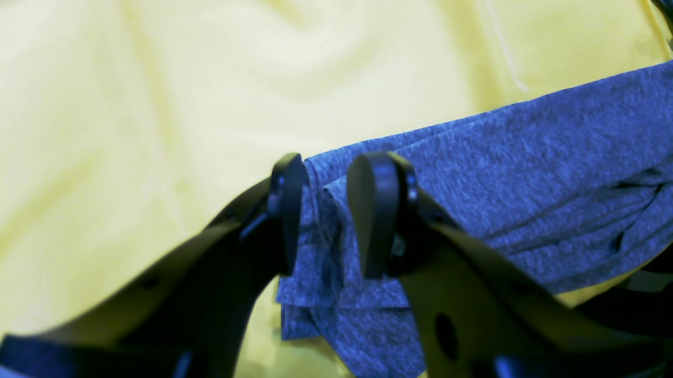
1. Say the depth of the spot at [530, 95]. I need it in inches. Round it.
Roughly 9 inches
2. Guess how far the spot at [58, 272] is from the lens. I need it in inches. Round it.
Roughly 7 inches
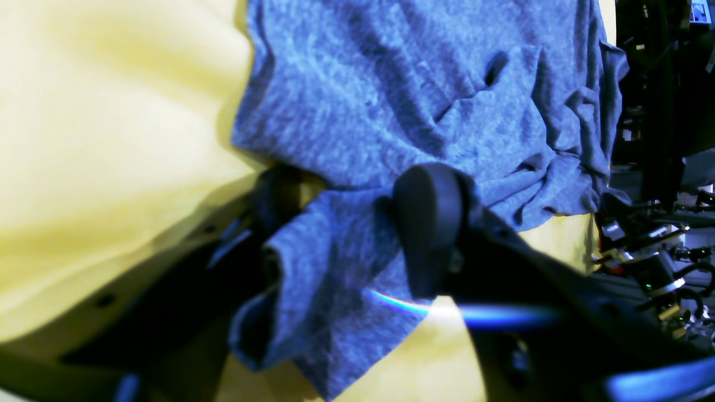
3. Say the depth of the spot at [123, 48]. I need it in inches. Round it.
Roughly 3 inches
4. Guess how far the spot at [496, 23] is from the lens. I need it in inches. Round it.
Roughly 8 inches
